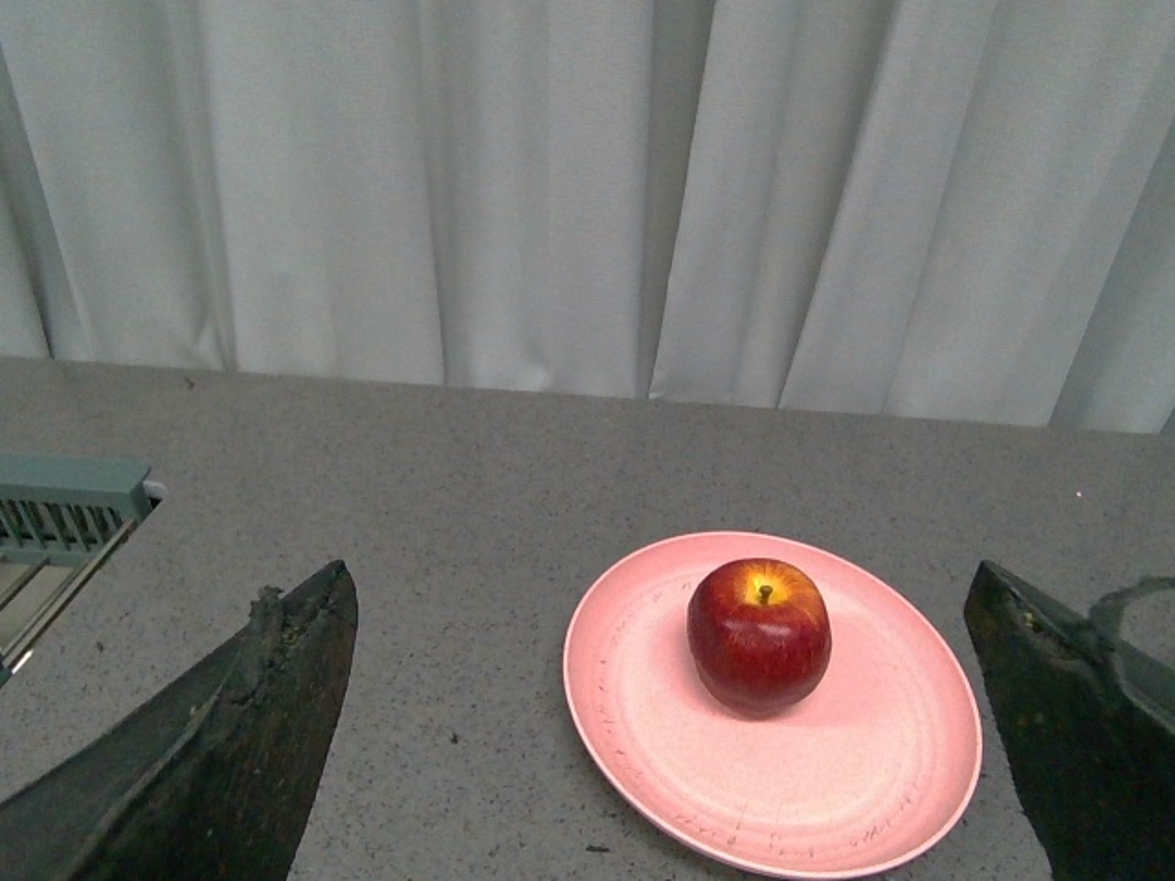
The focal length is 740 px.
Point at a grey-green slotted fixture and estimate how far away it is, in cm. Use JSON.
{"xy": [67, 514], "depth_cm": 57.7}
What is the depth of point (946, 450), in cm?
67.1
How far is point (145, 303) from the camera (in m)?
0.694
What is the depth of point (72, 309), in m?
0.711
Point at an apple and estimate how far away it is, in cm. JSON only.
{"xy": [759, 635], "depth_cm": 37.3}
